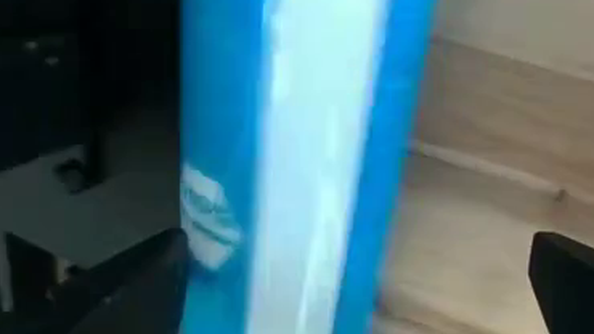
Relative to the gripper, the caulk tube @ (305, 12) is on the left.
